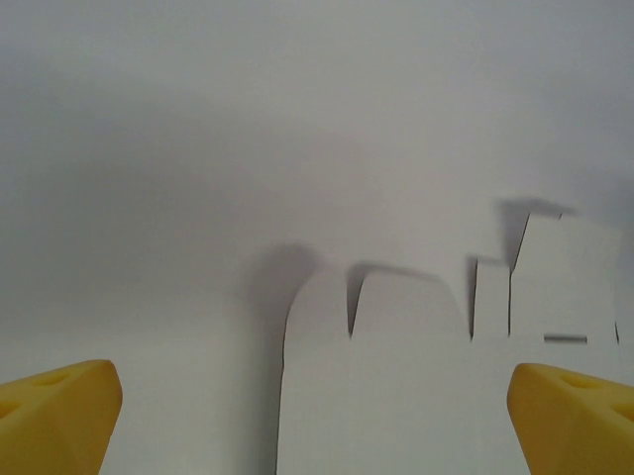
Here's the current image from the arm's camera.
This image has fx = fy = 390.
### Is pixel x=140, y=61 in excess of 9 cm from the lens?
yep

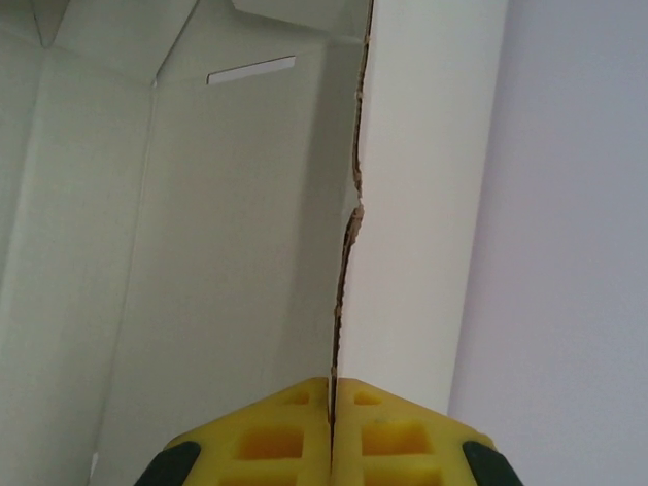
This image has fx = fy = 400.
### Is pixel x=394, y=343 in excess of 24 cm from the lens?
yep

